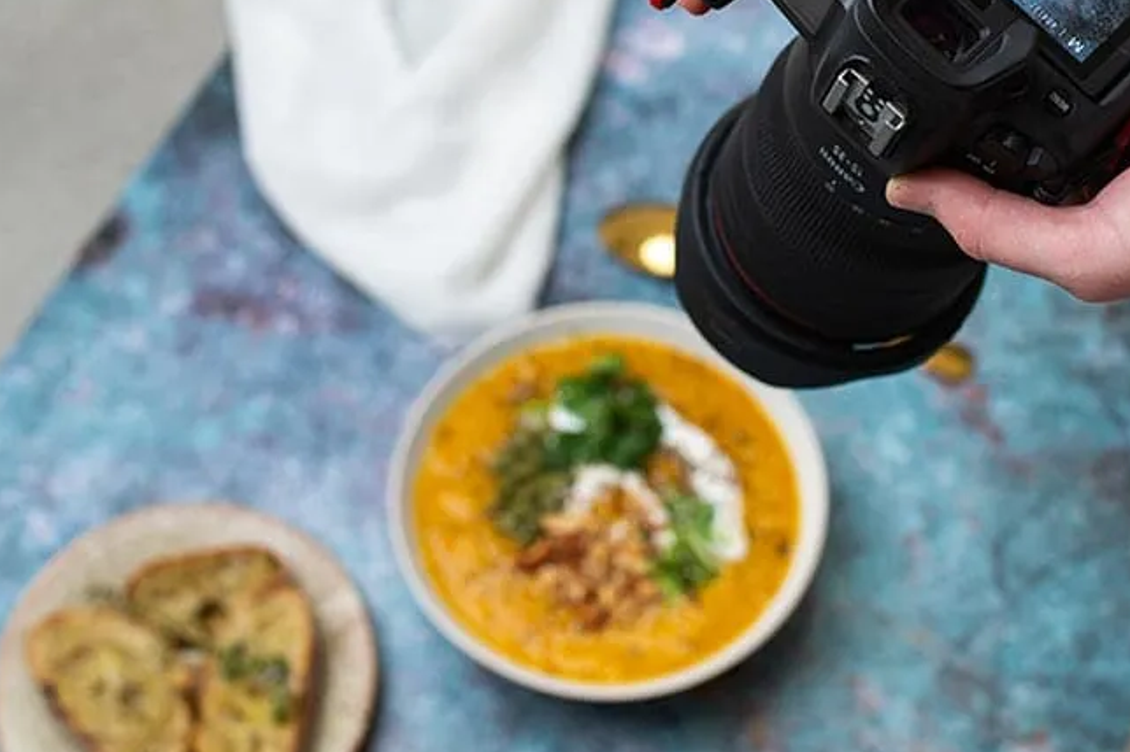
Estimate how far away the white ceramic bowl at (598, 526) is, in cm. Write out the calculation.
Edge pixels: (388, 501), (831, 501)
Actual size: about 26.6 cm
Size in the image = 831 - 388 = 443 px
Focal length: about 1910 px
Depth = focal length * actual size / size in the image = 1910 * 26.6 / 443 = 114.7 cm
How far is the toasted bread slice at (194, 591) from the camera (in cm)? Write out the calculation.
Edge pixels: (126, 582), (285, 581)
Actual size: about 9.2 cm
Size in the image = sqrt((285 - 126)^2 + (582 - 581)^2) = 159 px
Depth = focal length * actual size / size in the image = 1910 * 9.2 / 159 = 110.5 cm
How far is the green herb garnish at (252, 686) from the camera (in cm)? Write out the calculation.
Edge pixels: (214, 676), (291, 676)
Actual size: about 4.4 cm
Size in the image = 291 - 214 = 77 px
Depth = focal length * actual size / size in the image = 1910 * 4.4 / 77 = 109.1 cm
